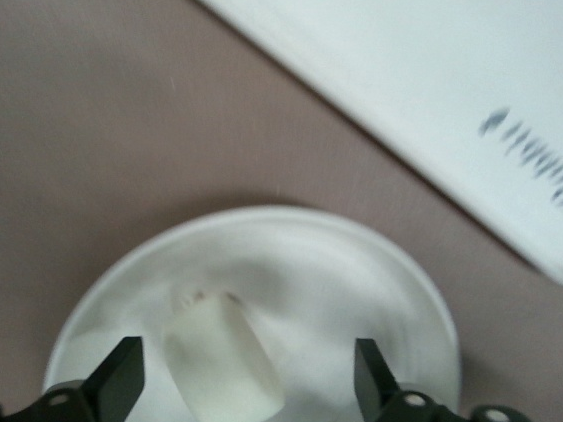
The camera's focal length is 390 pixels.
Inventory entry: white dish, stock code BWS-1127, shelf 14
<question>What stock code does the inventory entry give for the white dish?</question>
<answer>BWS-1127</answer>
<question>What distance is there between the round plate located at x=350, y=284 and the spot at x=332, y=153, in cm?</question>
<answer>6.5 cm.</answer>
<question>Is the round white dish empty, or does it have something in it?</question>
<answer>It has something in it</answer>
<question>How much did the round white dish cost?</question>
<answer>The photo doesn't show what the dish cost, so I can't tell.</answer>
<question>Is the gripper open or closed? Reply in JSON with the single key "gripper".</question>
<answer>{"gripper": "open"}</answer>
